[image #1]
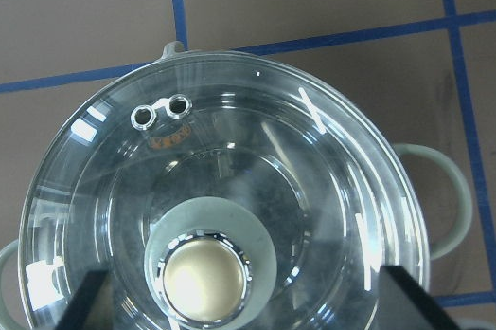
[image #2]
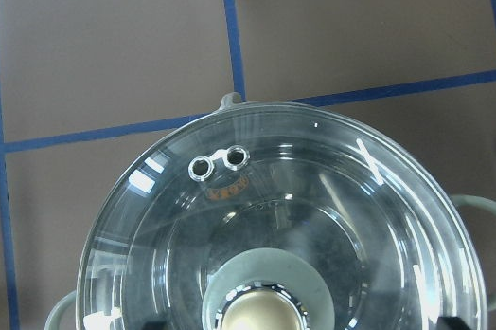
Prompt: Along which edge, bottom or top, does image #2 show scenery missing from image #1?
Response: top

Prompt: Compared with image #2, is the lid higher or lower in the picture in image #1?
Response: higher

